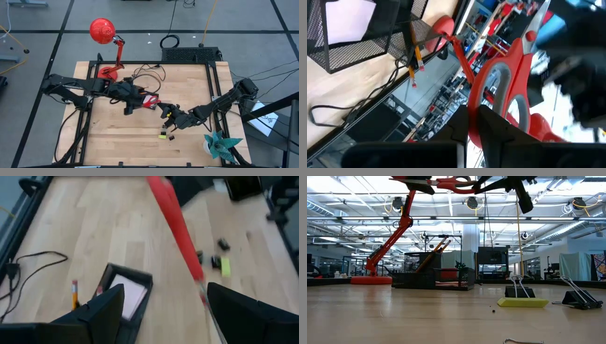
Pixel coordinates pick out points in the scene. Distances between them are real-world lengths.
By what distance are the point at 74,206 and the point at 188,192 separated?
1.388 ft

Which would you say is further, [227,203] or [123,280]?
[227,203]

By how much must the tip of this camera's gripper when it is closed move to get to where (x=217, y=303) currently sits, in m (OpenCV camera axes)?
(0.030, 0.007, -0.018)

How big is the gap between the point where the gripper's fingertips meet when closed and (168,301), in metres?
0.237

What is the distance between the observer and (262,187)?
17.4 cm

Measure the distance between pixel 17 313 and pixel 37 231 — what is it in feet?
0.731

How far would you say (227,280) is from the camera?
1.155 feet

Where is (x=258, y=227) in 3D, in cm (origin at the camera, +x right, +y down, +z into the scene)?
(29.9, -9.5, 41.6)

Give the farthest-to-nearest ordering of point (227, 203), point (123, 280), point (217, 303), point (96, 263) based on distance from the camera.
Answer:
point (227, 203)
point (96, 263)
point (123, 280)
point (217, 303)

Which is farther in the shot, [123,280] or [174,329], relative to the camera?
[123,280]

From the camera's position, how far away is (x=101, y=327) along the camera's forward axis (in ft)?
0.228

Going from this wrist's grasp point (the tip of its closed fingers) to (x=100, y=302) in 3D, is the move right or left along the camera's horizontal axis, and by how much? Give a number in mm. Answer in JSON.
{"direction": "left", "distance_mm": 35}

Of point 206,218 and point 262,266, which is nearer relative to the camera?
point 262,266

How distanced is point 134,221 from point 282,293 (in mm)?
400

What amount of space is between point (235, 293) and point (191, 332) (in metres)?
0.259

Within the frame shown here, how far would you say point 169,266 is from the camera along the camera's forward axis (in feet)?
1.216

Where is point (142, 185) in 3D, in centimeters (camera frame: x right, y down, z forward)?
(-2.6, -25.2, 49.6)

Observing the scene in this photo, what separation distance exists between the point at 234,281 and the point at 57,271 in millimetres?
427

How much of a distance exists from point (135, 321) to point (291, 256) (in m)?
0.409

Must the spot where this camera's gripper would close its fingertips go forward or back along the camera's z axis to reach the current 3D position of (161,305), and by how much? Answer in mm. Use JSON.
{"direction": "forward", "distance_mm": 221}

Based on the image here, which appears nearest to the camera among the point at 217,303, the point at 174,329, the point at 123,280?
the point at 217,303

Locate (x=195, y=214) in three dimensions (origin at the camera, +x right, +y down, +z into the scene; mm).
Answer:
(129, -136, 439)

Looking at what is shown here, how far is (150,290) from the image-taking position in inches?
13.51

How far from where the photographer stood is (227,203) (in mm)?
456

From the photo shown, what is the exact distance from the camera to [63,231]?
1.385 feet

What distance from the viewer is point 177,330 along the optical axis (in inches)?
12.15

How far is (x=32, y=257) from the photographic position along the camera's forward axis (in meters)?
0.386
